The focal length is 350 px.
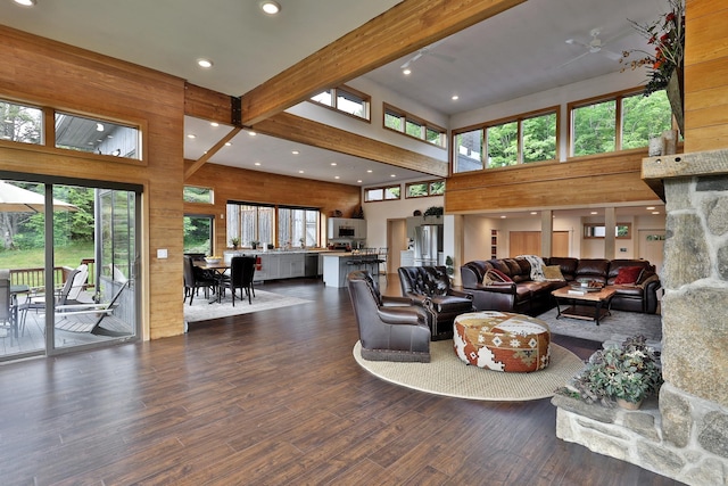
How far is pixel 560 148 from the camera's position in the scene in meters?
8.60

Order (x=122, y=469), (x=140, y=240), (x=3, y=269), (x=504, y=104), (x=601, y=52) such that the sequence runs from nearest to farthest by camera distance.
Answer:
1. (x=122, y=469)
2. (x=3, y=269)
3. (x=140, y=240)
4. (x=601, y=52)
5. (x=504, y=104)

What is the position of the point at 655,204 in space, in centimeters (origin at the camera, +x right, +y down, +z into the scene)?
(640, -85, 764)

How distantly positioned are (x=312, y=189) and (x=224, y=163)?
10.5 feet

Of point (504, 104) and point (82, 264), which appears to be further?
point (504, 104)

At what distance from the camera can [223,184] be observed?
10.1m

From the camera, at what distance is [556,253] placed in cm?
1163

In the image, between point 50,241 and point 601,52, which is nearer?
point 50,241

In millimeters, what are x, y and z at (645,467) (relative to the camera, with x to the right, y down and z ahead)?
(1666, 1326, 2062)

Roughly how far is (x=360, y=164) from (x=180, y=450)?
27.1ft

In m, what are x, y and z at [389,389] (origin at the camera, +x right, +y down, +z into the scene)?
(0.23, 1.31, 3.11)

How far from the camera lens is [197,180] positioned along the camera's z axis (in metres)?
9.59

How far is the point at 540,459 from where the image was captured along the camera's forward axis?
84.8 inches

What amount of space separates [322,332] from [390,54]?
3.57 meters

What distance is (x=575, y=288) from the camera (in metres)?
6.02

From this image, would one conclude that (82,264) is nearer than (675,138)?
No

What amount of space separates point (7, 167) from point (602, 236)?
13503 mm

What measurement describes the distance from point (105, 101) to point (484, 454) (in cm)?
543

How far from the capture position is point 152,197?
4.69m

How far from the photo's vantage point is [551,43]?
20.2 ft

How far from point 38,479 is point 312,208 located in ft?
35.3

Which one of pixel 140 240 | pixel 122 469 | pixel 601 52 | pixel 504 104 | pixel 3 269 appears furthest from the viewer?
pixel 504 104

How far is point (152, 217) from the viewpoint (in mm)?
4699
